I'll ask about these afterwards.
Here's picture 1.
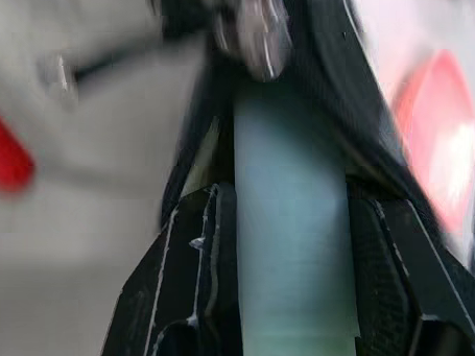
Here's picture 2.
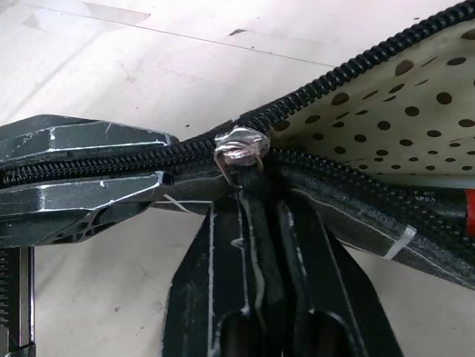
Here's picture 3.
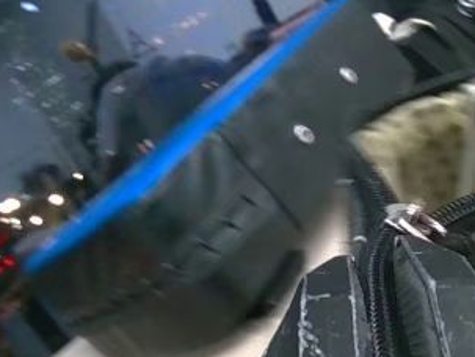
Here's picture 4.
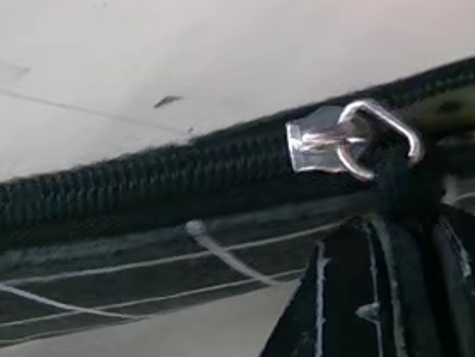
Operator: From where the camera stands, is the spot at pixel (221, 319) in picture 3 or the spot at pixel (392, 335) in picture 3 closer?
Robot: The spot at pixel (392, 335) in picture 3
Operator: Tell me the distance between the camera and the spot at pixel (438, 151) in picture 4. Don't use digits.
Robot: Eight centimetres
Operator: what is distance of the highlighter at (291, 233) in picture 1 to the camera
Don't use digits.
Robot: Nine centimetres
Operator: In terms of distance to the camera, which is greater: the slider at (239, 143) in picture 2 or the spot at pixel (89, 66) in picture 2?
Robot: The spot at pixel (89, 66) in picture 2
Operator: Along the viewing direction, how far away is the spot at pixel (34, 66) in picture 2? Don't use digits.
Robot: Thirty-five centimetres
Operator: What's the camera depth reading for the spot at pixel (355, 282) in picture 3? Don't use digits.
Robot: Eight centimetres
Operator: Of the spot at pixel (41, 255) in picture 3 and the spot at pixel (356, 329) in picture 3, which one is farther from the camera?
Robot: The spot at pixel (41, 255) in picture 3
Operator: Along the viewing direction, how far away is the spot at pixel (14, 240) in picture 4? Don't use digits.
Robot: Nine centimetres
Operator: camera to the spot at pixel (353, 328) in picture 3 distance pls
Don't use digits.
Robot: Seven centimetres
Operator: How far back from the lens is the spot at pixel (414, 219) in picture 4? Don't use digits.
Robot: Eight centimetres
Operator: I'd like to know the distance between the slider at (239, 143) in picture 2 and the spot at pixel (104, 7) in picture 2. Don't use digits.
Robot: Thirty-eight centimetres
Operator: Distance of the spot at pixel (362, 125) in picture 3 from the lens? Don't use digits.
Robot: Nineteen centimetres
